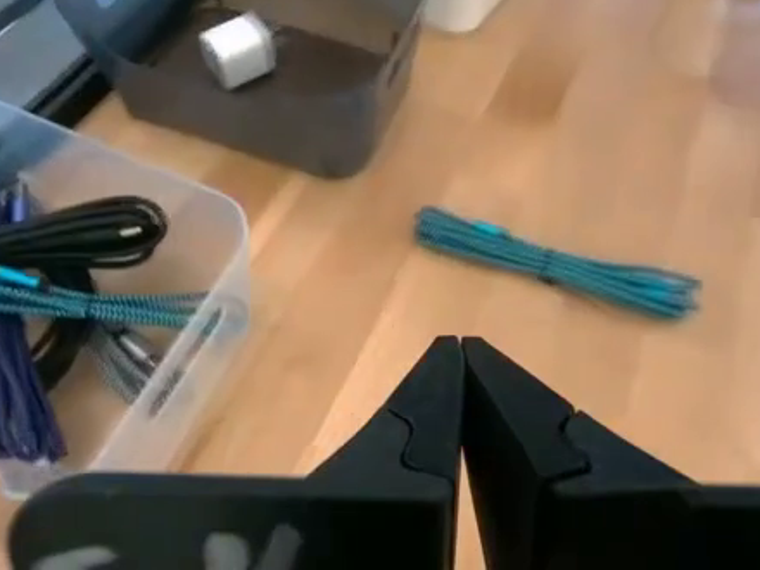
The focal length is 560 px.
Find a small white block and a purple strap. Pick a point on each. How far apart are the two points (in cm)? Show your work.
Small white block: pixel (235, 47), depth: about 36.6 cm
Purple strap: pixel (2, 337), depth: about 25.2 cm
Difference across the image: about 19.1 cm
Depth difference = 36.6 - 25.2 = 11.4 cm
Distance = sqrt(difference across the image^2 + depth difference^2) = sqrt(19.1^2 + 11.4^2) = 22.2 cm
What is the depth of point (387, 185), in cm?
36.1
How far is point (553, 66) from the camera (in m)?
0.426
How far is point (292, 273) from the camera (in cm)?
32.5
